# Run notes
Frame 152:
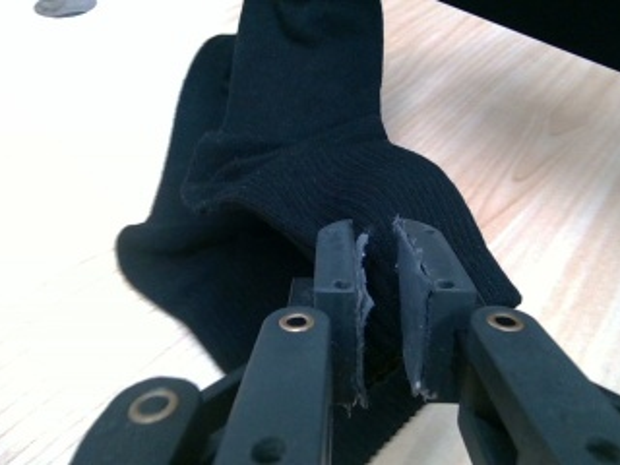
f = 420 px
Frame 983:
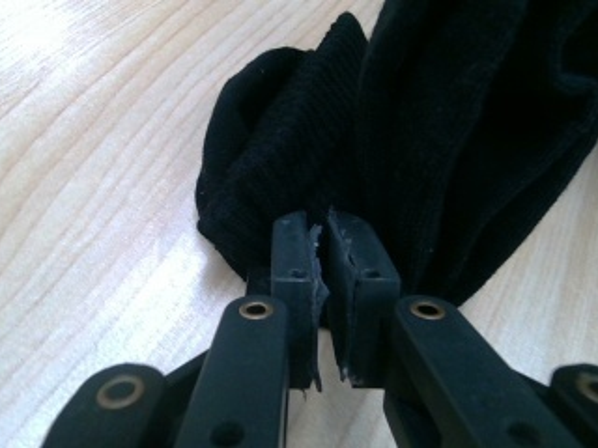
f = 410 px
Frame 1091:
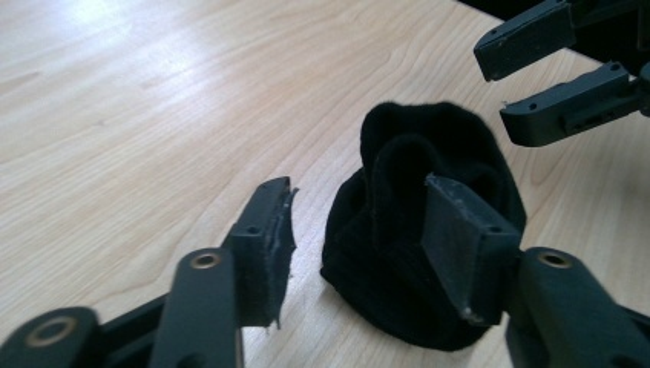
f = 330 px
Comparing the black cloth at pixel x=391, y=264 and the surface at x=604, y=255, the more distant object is the surface at x=604, y=255.
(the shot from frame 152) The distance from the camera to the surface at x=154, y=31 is 34.0 cm.
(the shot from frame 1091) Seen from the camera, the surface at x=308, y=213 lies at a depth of 16.7 cm.
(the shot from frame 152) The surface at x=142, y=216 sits 22.2 cm from the camera.
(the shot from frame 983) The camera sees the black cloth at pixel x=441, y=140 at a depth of 7.0 cm.
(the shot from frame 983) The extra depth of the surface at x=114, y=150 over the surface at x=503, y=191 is 5.2 cm.
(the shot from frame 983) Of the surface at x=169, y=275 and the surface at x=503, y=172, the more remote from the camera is the surface at x=169, y=275.
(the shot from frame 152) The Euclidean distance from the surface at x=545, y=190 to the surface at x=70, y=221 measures 26.0 cm.
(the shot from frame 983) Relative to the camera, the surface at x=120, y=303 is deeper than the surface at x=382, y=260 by 2.6 cm.
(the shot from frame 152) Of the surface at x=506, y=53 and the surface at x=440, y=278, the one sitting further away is the surface at x=506, y=53.
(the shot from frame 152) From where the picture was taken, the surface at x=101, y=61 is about 31.2 cm away.
